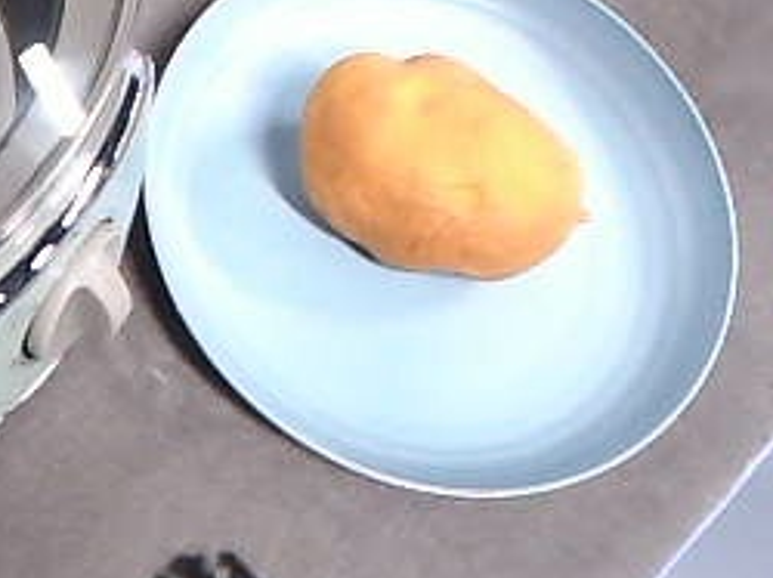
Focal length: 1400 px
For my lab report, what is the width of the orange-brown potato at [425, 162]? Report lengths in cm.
Best guess: 8.6cm.
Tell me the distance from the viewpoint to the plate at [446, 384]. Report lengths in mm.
Approximately 450mm.
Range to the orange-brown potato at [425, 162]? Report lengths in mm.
Approximately 426mm.
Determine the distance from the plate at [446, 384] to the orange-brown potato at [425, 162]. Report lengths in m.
Around 0.074m.
